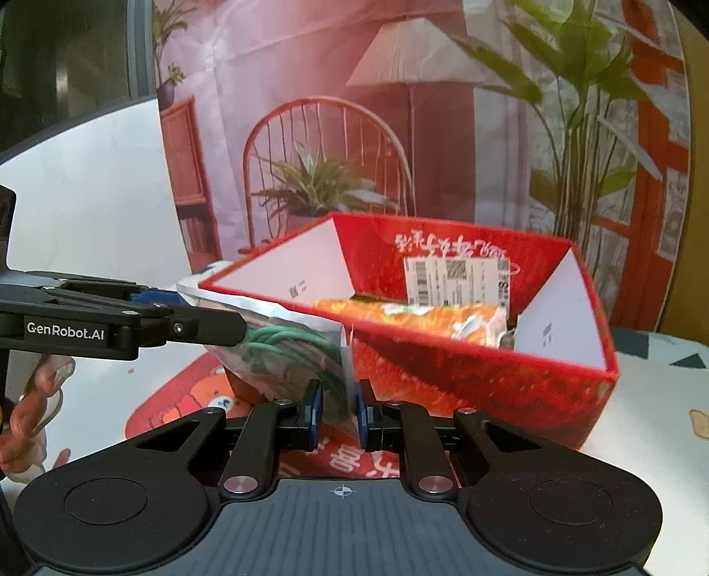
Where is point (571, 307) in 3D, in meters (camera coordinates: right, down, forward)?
(0.186, -0.001, 0.218)

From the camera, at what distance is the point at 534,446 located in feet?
0.21

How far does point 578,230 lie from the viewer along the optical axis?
1.372ft

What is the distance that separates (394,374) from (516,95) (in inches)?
18.41

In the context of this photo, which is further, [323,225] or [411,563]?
[323,225]

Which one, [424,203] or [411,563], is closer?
[411,563]

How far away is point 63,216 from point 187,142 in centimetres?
56.6

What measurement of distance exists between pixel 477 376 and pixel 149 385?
0.35 m

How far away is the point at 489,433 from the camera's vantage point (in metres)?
0.08

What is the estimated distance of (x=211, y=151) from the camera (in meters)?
0.72

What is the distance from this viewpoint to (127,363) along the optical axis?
0.38 m

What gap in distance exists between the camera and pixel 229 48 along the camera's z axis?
21.51 inches

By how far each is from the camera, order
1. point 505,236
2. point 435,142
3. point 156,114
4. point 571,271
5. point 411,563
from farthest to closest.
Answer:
point 156,114 > point 435,142 > point 505,236 > point 571,271 > point 411,563

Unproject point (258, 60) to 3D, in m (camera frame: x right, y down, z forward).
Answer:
(-0.168, -0.521, 0.538)

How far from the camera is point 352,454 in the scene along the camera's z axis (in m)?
0.25

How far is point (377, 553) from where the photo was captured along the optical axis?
40 mm

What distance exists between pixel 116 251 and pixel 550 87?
50.71 inches

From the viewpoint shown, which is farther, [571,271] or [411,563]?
[571,271]

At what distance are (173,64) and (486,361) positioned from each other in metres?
0.99

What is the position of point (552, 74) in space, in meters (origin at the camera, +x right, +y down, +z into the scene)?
(0.317, -0.349, 0.320)

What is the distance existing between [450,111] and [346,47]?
224 mm

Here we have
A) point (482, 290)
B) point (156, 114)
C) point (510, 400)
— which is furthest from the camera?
point (156, 114)

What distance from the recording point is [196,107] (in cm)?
67.1
